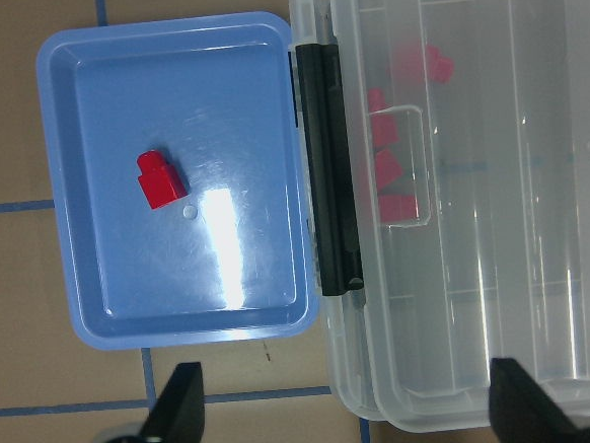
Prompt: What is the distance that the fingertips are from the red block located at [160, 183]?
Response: Distance from the fingertips to the red block located at [160, 183]: 367 mm.

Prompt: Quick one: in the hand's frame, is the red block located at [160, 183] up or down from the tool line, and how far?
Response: You'd move 39 mm up.

